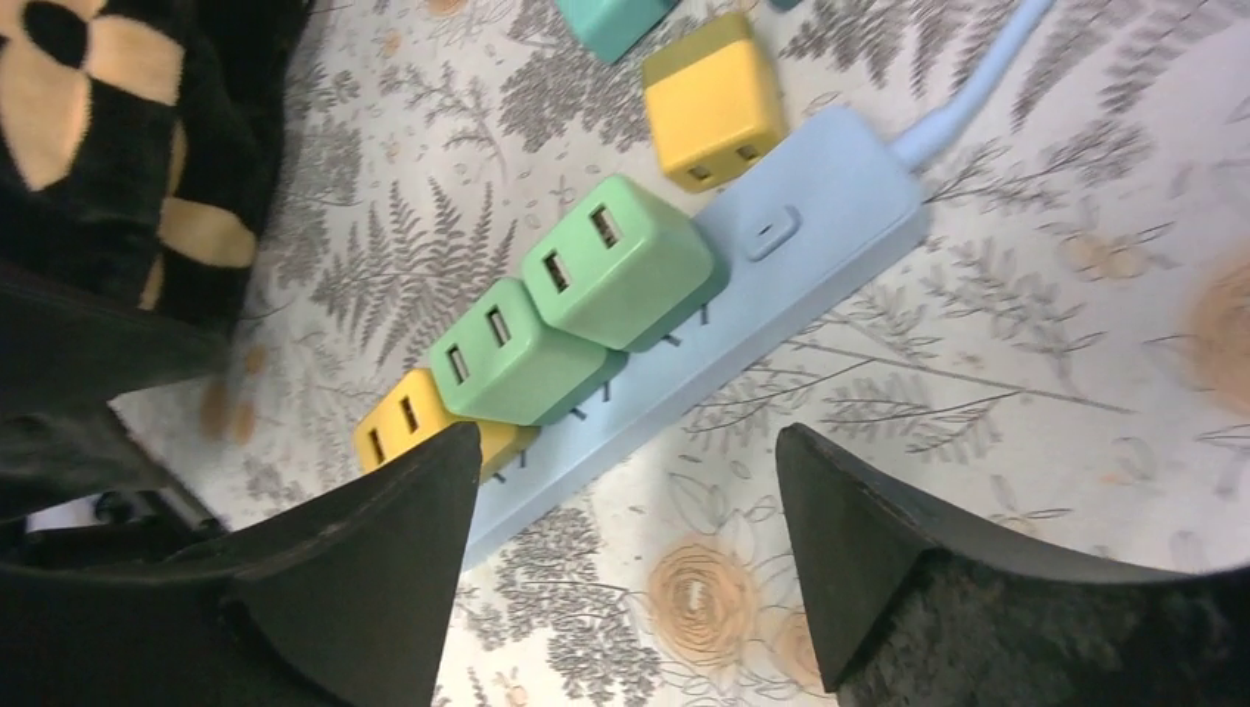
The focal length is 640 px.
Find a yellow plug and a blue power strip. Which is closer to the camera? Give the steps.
Yellow plug: pixel (709, 80), depth ≈ 20.5 cm
Blue power strip: pixel (818, 217), depth ≈ 17.9 cm
Compare the depths: 17.9 < 20.5
Closer to the camera: blue power strip
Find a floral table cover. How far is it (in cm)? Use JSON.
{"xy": [1026, 371], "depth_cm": 17.0}
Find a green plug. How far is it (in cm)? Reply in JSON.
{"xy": [622, 271], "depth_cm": 15.8}
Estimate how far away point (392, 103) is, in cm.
34.6
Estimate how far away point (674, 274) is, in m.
0.170
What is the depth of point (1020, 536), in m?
0.081
